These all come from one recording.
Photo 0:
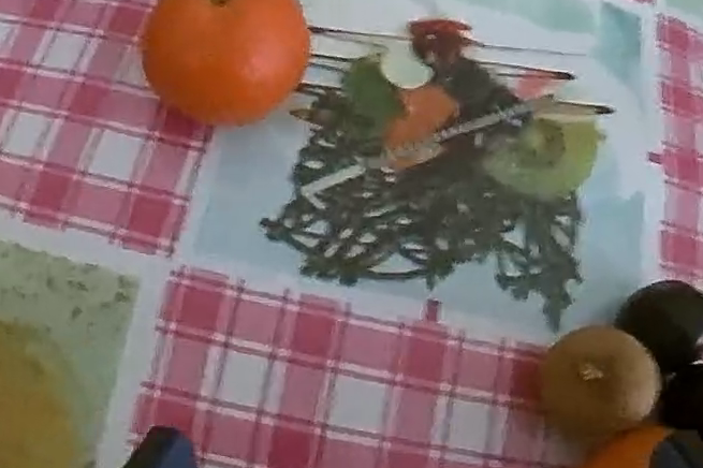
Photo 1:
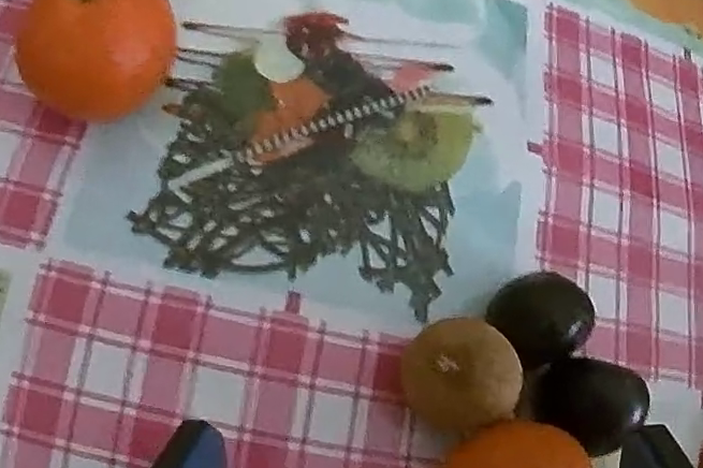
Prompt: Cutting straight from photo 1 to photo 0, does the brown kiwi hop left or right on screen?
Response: right

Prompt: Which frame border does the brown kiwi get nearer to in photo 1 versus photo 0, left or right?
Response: left

